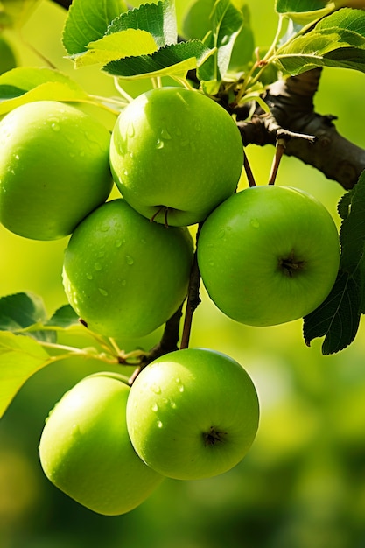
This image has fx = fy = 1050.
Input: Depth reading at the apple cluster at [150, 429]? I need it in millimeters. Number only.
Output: 536
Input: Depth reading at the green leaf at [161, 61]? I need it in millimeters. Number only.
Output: 511
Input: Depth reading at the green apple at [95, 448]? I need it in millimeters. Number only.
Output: 574
